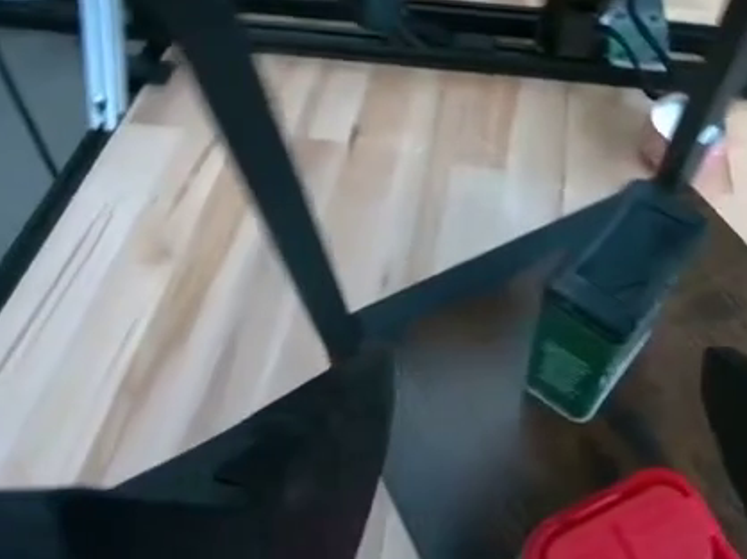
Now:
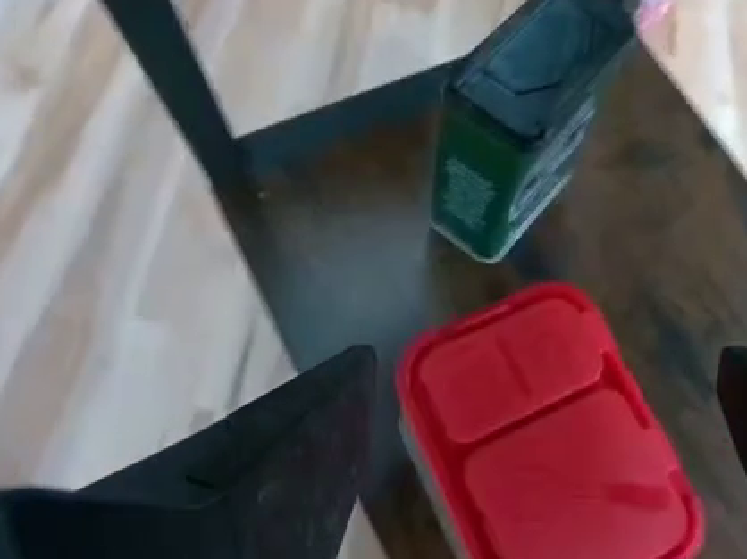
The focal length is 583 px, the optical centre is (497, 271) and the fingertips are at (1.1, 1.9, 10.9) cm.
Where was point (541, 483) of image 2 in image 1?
out of view
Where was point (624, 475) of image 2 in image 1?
out of view
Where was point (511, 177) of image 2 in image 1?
[605, 360]
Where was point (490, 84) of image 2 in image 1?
[585, 286]
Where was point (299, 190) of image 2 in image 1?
[404, 357]
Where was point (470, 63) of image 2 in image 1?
[564, 266]
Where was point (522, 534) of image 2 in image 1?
out of view
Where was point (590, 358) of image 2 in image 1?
[699, 544]
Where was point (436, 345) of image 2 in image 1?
[559, 534]
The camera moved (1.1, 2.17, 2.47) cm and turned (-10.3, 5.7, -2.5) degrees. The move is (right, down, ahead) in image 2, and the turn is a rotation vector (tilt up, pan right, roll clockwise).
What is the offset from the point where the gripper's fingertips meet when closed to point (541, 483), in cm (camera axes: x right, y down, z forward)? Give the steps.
Same point in image 1: out of view, so can't triangulate
Depth ≈ 11.5 cm
Right of the camera = (x − centre x) × depth / focal length = (541 − 497) × 11.5 / 583 = 0.9 cm
Down from the camera = (y − centre y) × depth / focal length = (483 − 271) × 11.5 / 583 = 4.2 cm
From the fingertips = (right, down, depth) − fingertips = (0.9, 4.2, 11.5) − (1.1, 1.9, 10.9) = (-0.2, 2.3, 0.6) cm
Between the fingers? no
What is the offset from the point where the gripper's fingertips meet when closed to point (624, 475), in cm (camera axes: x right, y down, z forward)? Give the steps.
Same point in image 1: out of view, so can't triangulate
Depth ≈ 11.8 cm
Right of the camera = (x − centre x) × depth / focal length = (624 − 497) × 11.8 / 583 = 2.6 cm
Down from the camera = (y − centre y) × depth / focal length = (475 − 271) × 11.8 / 583 = 4.1 cm
From the fingertips = (right, down, depth) − fingertips = (2.6, 4.1, 11.8) − (1.1, 1.9, 10.9) = (1.5, 2.2, 0.9) cm
Between the fingers? no
